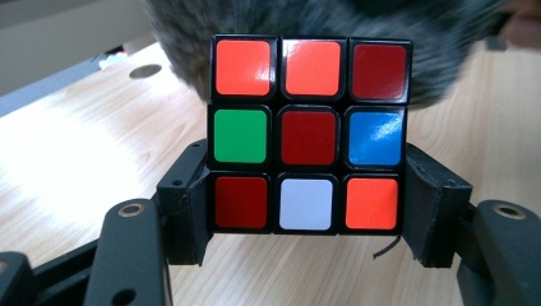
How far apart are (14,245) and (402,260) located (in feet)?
0.89

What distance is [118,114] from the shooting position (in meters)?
0.33

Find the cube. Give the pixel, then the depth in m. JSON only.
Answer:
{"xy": [308, 134], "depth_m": 0.081}

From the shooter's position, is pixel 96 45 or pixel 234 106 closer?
pixel 234 106

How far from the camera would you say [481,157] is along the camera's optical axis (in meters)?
0.22

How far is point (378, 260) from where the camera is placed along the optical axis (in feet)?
0.55

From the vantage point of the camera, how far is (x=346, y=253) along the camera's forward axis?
0.570 feet

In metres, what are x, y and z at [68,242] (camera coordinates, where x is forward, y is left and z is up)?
(0.200, 0.147, -0.065)

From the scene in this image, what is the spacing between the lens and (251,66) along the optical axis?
7.9 cm

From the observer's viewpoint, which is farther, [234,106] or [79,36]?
[79,36]

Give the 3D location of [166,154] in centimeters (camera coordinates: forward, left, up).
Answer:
(26.4, 9.9, -0.2)

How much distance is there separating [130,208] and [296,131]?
0.160 ft

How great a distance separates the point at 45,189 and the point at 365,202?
0.925 feet

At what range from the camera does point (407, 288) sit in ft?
0.51

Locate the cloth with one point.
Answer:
(319, 24)

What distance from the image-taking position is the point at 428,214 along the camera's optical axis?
66 mm

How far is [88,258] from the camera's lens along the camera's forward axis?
0.208 feet

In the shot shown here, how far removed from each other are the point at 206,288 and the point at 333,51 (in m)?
0.15

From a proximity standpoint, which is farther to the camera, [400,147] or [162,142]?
[162,142]
